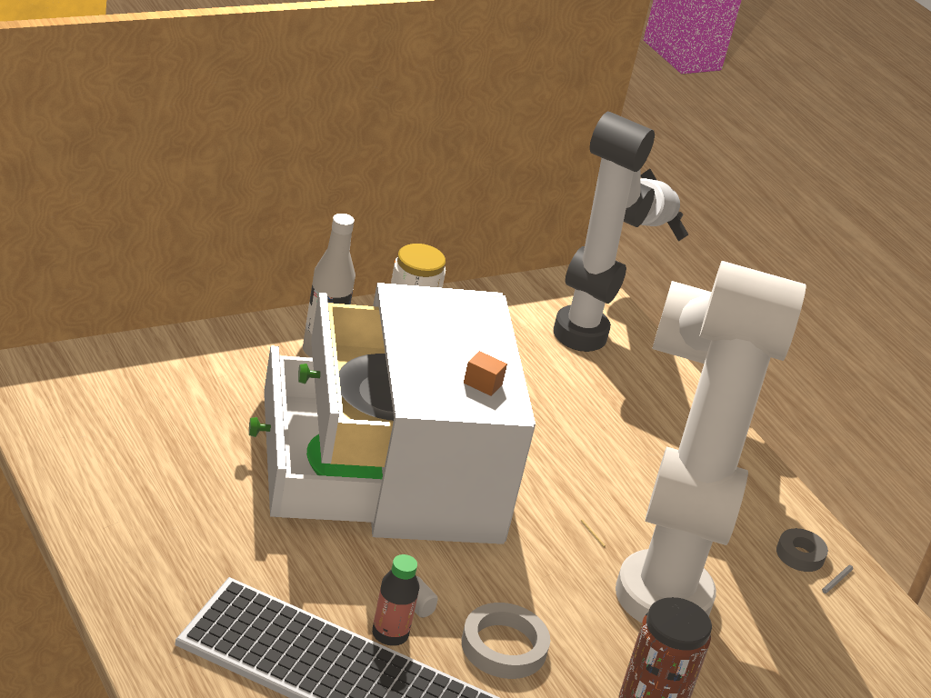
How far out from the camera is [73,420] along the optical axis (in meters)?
2.514

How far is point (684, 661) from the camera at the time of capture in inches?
85.12

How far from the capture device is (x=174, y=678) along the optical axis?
2.166 meters

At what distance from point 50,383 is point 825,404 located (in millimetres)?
2403

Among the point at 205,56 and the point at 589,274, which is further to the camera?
the point at 589,274

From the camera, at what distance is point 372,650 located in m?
2.237

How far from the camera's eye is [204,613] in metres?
2.242

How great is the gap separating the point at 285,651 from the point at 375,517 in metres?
0.264

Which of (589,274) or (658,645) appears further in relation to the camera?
(589,274)

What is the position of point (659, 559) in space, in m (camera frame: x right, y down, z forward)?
(0.249, 0.270, 2.357)

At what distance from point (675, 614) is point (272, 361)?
0.698 metres

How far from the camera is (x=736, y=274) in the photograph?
223.6 cm

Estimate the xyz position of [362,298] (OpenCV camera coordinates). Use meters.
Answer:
(-0.162, -0.079, 2.876)

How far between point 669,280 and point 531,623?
2597 mm

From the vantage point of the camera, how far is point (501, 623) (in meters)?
2.334

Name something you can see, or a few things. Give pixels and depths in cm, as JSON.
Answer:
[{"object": "jar", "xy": [668, 651], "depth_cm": 215.7}]

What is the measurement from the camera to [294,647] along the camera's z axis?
2.218 meters

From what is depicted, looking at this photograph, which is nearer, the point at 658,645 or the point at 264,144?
the point at 658,645
